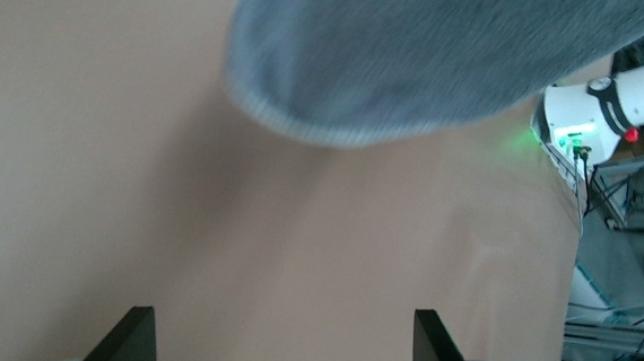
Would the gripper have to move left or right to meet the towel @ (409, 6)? Right.
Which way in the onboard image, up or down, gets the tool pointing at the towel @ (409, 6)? Up.
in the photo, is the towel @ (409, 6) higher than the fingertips Yes.
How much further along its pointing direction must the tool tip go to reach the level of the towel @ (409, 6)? 9.1 cm.
